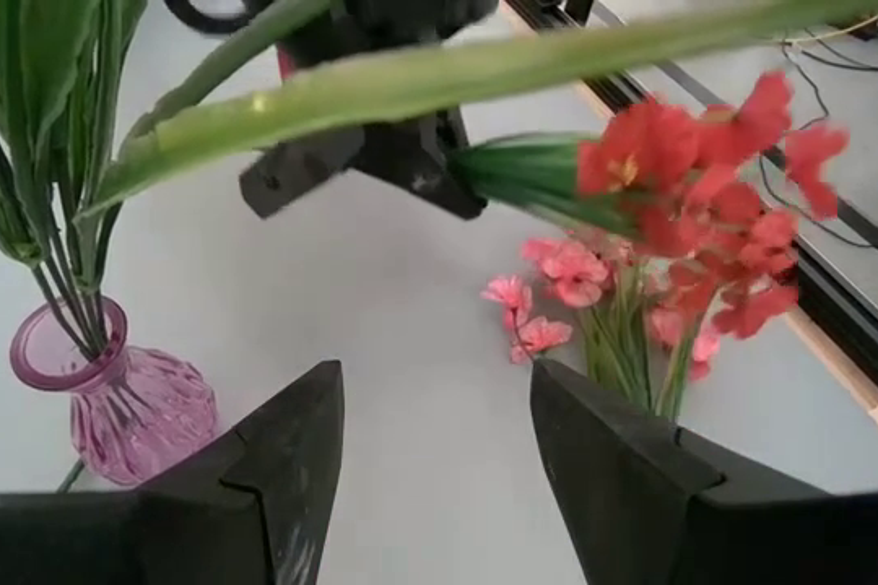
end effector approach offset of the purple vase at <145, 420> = 84 mm
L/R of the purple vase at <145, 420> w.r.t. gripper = left
